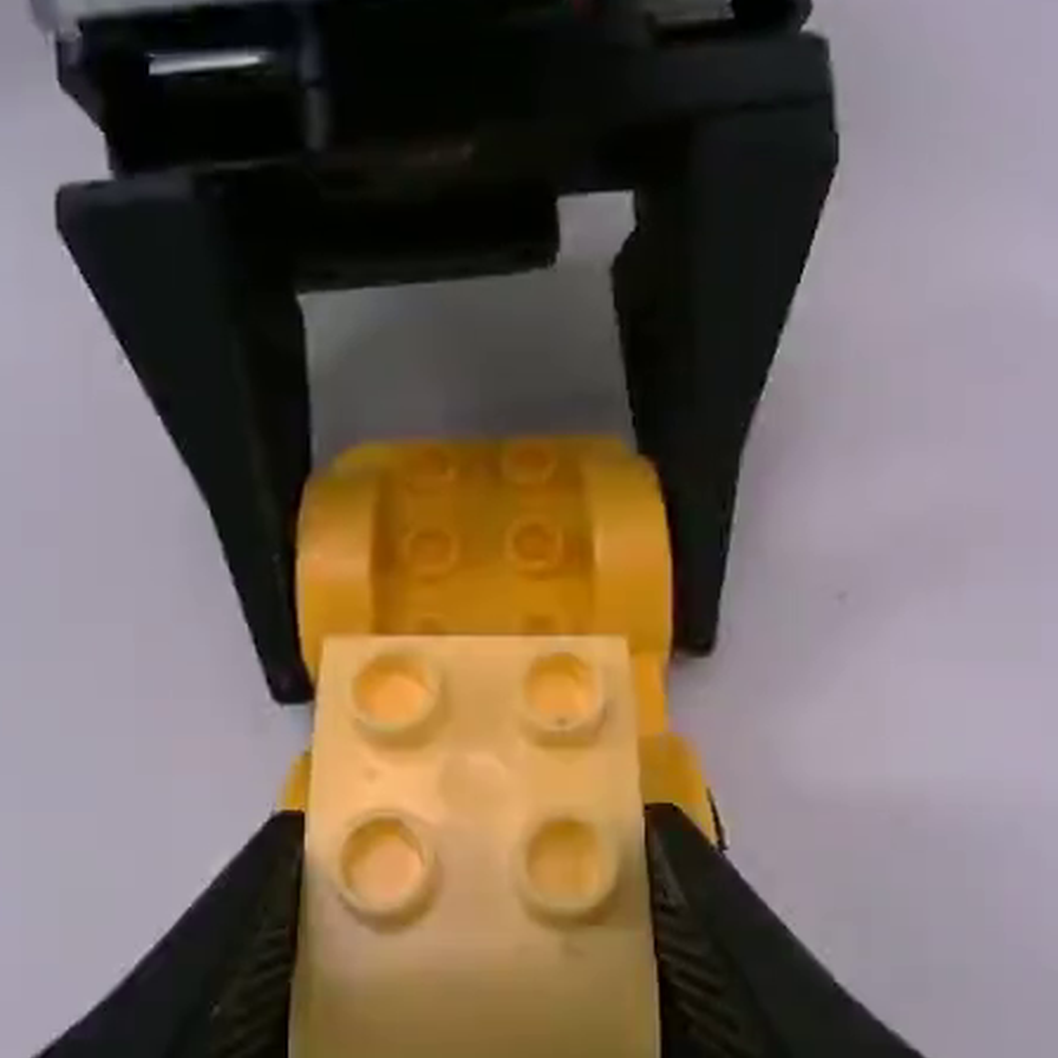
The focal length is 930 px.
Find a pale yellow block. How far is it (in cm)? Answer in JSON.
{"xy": [478, 936], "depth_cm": 8.0}
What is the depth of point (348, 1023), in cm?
7.8
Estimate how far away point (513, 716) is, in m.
0.09
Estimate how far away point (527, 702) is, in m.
0.09
